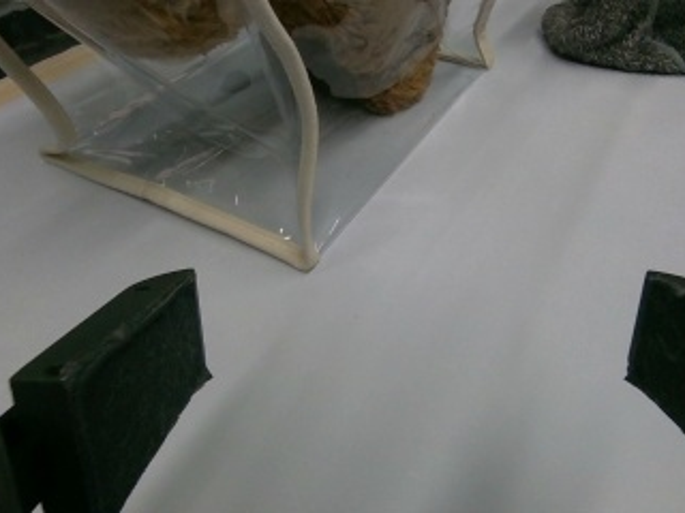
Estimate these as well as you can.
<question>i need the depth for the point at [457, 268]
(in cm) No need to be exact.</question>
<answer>The estimated depth of the point at [457, 268] from the camera is 23 cm.</answer>
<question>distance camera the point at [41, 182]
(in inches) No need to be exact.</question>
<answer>From the viewpoint of this photo, the point at [41, 182] is 12 in away.</answer>
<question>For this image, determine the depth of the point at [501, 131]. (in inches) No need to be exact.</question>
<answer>The distance between the lens and the point at [501, 131] is 12 in.</answer>
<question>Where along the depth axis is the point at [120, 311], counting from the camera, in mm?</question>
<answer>The distance between the lens and the point at [120, 311] is 78 mm.</answer>
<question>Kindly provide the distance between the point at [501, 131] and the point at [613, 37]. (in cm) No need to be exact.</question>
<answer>The segment joining the point at [501, 131] and the point at [613, 37] has a length of 14 cm.</answer>
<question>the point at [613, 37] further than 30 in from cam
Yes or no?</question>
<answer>no</answer>
